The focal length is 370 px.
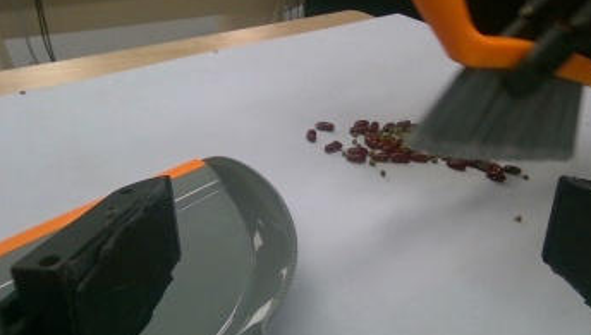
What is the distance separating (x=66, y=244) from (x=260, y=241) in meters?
0.16

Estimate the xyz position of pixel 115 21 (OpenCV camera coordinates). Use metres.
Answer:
(-0.652, -0.533, 1.416)

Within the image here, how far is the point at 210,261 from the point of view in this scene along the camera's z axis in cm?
21.1

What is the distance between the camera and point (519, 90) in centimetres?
21.4

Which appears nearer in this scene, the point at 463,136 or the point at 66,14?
the point at 463,136

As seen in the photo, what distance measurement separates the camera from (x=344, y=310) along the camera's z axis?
0.19 metres

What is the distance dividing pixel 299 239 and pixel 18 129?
23.7 centimetres

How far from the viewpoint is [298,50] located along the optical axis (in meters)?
0.49

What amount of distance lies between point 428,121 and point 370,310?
115mm

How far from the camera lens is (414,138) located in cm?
22.4

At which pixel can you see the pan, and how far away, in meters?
(215, 260), 0.212 meters

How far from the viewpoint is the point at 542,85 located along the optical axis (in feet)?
0.70

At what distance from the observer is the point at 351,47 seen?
0.53m

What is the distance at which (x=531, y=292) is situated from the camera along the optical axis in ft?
0.69

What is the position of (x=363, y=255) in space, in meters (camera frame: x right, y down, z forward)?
(0.042, 0.054, 0.224)

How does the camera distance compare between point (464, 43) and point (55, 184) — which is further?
point (55, 184)

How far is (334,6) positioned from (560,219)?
4.819 ft

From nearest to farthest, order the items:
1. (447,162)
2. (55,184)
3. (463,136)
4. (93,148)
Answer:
(463,136) < (55,184) < (93,148) < (447,162)
